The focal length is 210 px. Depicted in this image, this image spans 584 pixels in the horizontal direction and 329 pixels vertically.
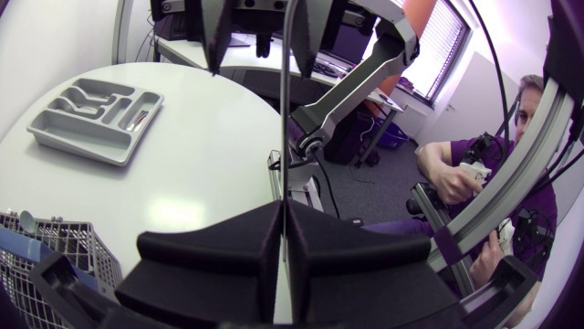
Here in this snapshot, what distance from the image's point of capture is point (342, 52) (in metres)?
1.695

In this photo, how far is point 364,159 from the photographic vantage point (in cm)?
194.8

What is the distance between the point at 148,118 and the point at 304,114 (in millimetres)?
368

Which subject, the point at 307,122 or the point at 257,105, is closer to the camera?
the point at 307,122

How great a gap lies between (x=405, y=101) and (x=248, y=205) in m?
3.192

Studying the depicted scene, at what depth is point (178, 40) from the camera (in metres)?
1.068

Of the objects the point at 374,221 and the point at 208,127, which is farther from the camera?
the point at 374,221

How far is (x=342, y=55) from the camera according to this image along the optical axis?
5.613ft

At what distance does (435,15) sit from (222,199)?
11.796 ft

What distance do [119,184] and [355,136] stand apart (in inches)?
66.78

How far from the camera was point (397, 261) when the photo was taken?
0.122 feet

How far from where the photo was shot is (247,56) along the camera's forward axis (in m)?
1.180

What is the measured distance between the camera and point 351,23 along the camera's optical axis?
12.3 cm

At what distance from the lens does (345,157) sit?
74.06 inches

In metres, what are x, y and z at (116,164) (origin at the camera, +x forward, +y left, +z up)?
(0.302, 0.321, -0.029)

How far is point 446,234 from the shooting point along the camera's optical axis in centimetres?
10.7

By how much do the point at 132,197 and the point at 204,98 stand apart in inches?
16.74

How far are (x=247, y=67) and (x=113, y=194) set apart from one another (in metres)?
0.930

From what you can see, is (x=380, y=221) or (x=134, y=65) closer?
(x=134, y=65)

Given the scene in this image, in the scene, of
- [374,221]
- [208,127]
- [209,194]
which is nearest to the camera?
[209,194]

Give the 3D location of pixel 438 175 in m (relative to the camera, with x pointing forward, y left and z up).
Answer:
(0.434, -0.412, -0.069)

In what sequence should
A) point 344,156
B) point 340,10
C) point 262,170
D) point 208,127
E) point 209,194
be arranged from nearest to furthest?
point 340,10 → point 209,194 → point 262,170 → point 208,127 → point 344,156

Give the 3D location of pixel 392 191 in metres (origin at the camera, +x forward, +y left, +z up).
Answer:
(1.871, -1.115, -0.431)
